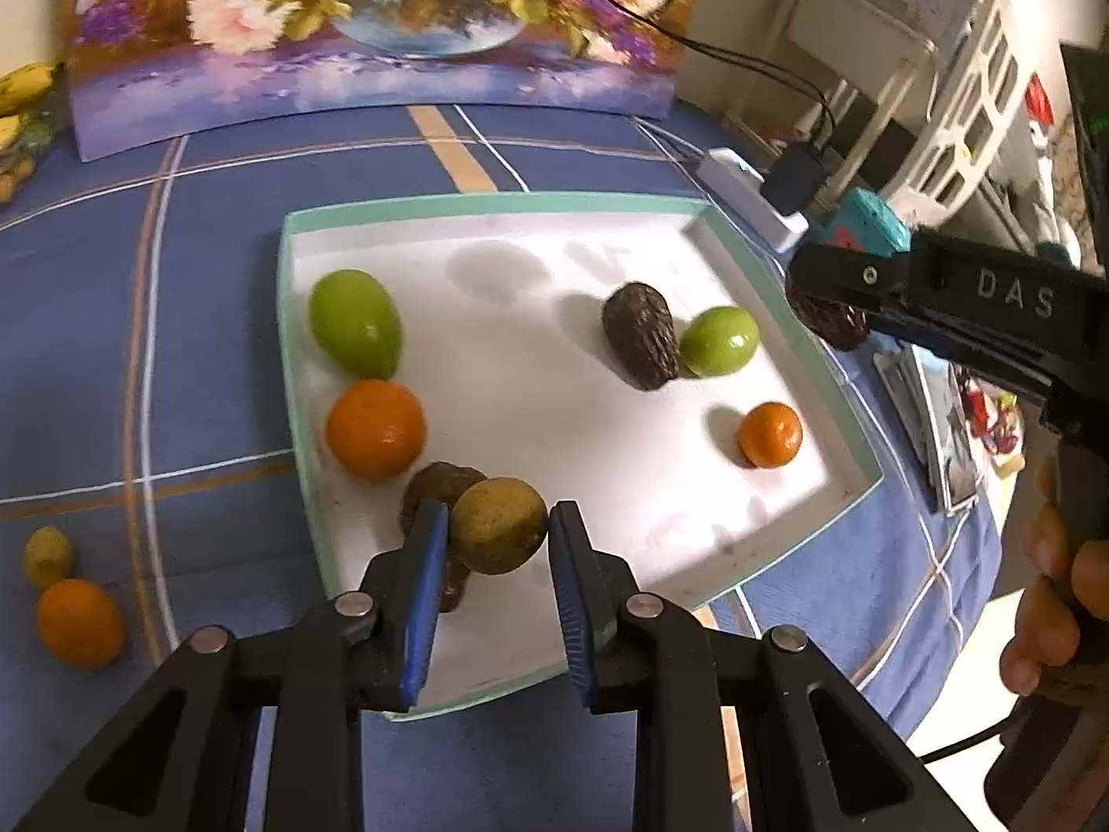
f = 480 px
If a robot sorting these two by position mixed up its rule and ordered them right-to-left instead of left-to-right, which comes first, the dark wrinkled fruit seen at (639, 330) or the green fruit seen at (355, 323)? the dark wrinkled fruit
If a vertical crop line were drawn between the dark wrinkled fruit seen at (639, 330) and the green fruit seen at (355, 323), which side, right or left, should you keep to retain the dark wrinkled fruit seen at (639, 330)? right
